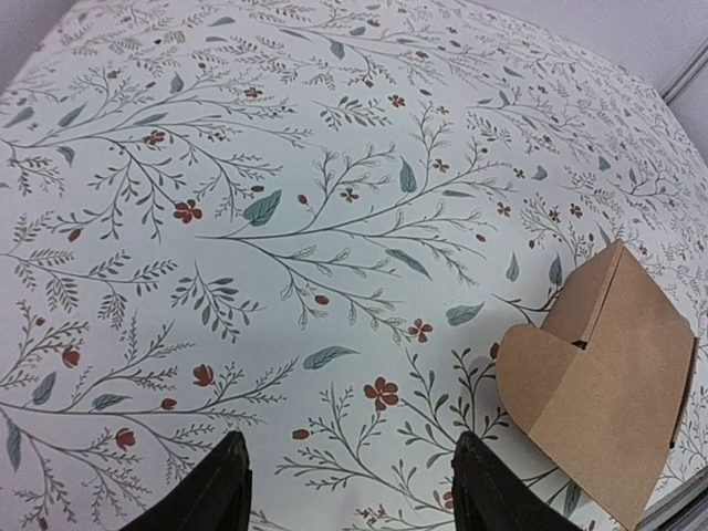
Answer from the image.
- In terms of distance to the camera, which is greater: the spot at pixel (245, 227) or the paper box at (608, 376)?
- The spot at pixel (245, 227) is further away.
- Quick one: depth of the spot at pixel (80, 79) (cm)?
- Depth: 26.0 centimetres.
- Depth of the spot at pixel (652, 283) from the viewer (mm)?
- Close to 208 millimetres.
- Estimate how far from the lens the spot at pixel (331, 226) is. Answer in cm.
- 24.4 centimetres or so.
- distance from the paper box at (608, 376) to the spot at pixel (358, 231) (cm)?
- Estimated: 17.9 centimetres.
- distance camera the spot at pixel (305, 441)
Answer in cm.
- The camera is 18.1 centimetres from the spot at pixel (305, 441).
